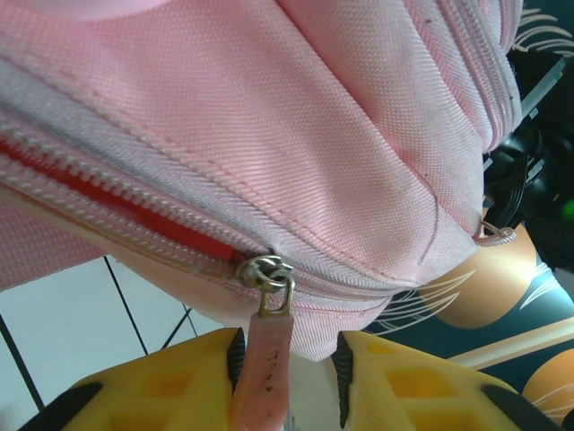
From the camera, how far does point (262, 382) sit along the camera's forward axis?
0.074 metres

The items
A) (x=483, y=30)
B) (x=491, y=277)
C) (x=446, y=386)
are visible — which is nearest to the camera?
(x=446, y=386)

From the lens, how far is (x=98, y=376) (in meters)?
0.066

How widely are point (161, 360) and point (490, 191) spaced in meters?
0.263

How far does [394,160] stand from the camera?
0.097 meters

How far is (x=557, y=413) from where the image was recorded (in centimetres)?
66.7

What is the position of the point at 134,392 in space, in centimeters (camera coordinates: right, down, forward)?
(-2.6, 3.1, 6.1)

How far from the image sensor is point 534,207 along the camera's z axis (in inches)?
10.54

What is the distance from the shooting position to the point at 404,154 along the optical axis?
98 mm

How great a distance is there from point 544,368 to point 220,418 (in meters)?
0.819

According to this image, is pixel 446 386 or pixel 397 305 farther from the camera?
pixel 397 305

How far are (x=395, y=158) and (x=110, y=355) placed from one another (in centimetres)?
22.2

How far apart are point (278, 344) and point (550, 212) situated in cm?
28.3

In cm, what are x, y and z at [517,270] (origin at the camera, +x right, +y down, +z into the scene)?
(42.0, 9.6, 63.5)

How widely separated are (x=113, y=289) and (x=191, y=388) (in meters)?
0.223

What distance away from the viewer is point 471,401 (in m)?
0.059

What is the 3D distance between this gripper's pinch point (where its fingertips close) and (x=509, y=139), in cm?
21.1

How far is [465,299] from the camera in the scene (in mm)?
651

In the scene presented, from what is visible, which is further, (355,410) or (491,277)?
(491,277)

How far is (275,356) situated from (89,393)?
3.6 cm

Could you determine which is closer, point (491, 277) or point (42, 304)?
point (42, 304)

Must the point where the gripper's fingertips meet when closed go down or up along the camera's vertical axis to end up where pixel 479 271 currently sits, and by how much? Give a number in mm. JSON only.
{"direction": "down", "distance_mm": 64}

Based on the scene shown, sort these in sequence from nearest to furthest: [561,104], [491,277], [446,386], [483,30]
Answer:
[446,386] < [483,30] < [561,104] < [491,277]

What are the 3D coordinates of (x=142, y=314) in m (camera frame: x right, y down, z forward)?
(-0.115, 0.078, 0.284)

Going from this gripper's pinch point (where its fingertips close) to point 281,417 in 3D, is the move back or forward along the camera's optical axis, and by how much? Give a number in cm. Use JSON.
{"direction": "back", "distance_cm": 2.3}

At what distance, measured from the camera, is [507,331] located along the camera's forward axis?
65.7 centimetres

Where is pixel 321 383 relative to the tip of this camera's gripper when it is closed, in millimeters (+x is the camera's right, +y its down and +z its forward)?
(69, 290, 596)
